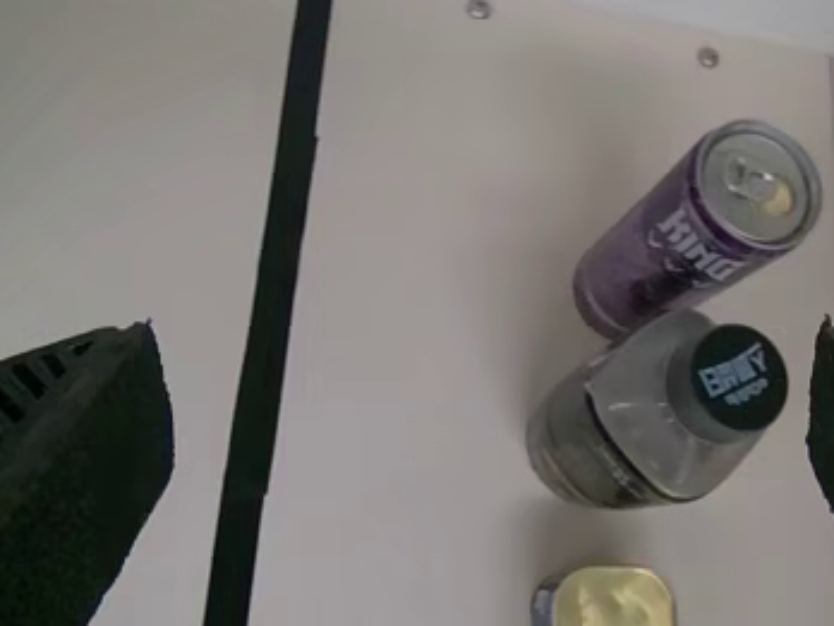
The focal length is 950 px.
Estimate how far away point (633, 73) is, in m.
0.55
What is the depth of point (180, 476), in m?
0.41
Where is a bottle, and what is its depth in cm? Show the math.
Position in the image: (655, 420)
Edge pixels: (614, 348), (709, 490)
Apparent size = sqrt((709 - 614)^2 + (490 - 348)^2) = 171 px
Physical size: about 6.3 cm
Distance from the camera = focal length * physical size / apparent size = 950 * 6.3 / 171 = 35.0 cm
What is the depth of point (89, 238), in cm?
43.2
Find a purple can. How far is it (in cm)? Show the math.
Position in the image: (739, 202)
Edge pixels: (652, 191), (739, 280)
Apparent size = sqrt((739 - 652)^2 + (280 - 191)^2) = 124 px
Physical size: about 5.1 cm
Distance from the camera = focal length * physical size / apparent size = 950 * 5.1 / 124 = 39.1 cm
